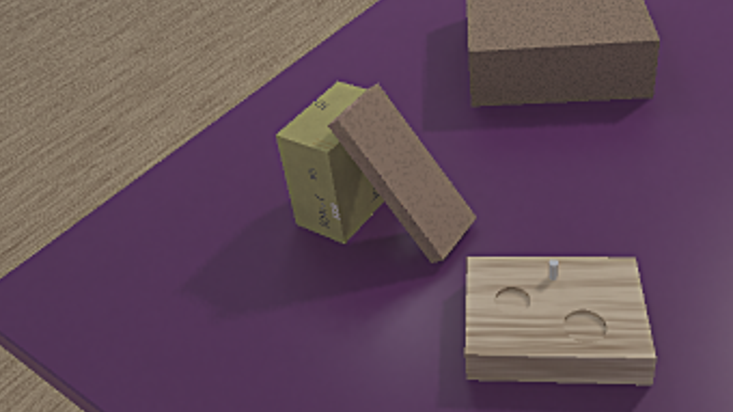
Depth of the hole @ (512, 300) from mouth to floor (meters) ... 0.004
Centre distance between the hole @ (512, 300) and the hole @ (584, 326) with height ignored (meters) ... 0.054
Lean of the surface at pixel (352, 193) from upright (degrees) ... 0
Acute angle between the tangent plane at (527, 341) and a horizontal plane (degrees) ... 0
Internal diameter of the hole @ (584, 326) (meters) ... 0.029
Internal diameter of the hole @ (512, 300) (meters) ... 0.026
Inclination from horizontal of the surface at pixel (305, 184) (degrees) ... 90
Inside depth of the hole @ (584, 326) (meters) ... 0.004
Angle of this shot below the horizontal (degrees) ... 41
